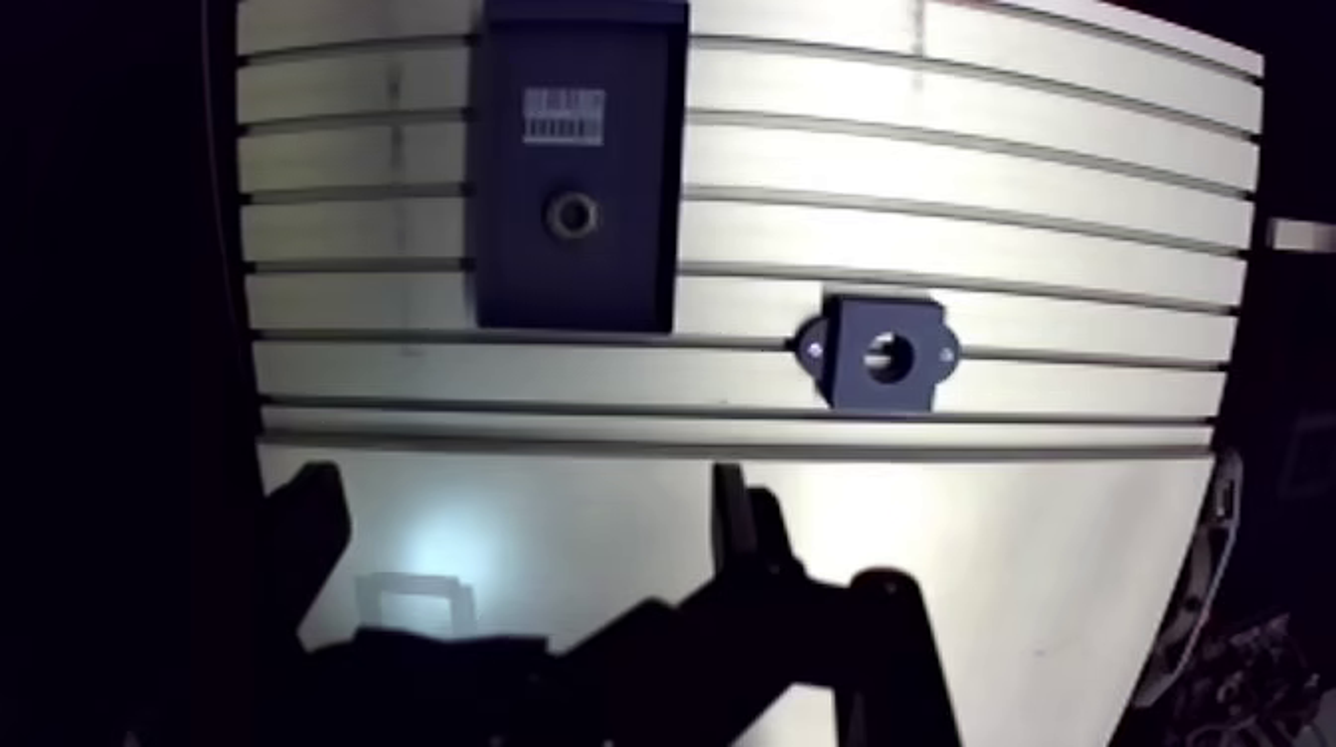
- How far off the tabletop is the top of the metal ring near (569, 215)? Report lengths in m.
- 0.016 metres
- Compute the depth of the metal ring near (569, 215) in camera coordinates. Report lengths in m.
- 0.474 metres
